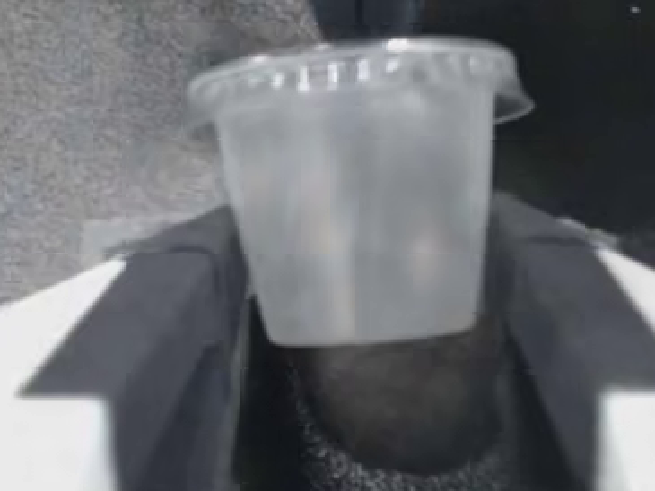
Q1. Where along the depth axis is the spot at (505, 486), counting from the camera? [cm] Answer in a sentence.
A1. From where the picture was taken, the spot at (505, 486) is about 15.4 centimetres away.

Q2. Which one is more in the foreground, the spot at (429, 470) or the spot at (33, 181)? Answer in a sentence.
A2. Of the spot at (429, 470) and the spot at (33, 181), the camera is closer to the spot at (429, 470).

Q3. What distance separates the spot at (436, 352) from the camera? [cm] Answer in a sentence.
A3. The camera sees the spot at (436, 352) at a depth of 16.3 centimetres.

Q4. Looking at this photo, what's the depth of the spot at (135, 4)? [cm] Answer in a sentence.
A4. The z-distance from the camera to the spot at (135, 4) is 19.4 centimetres.

